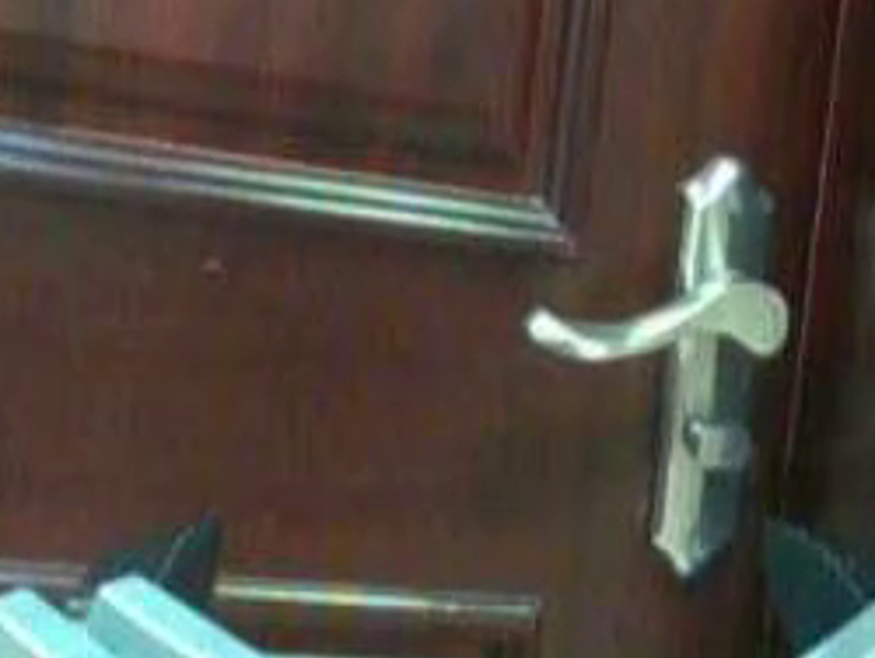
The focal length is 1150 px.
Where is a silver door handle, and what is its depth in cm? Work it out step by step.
Location: (740, 313)
Endpoints: (526, 327), (789, 316)
Size in pixels = sqrt((789 - 526)**2 + (327 - 316)**2) = 263 px
Real size ~ 12.3 cm
Depth = focal length * real size / size in pixels = 1150 * 12.3 / 263 = 53.8 cm
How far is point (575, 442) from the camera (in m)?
0.564
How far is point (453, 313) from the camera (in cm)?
54.6
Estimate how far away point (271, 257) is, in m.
0.526
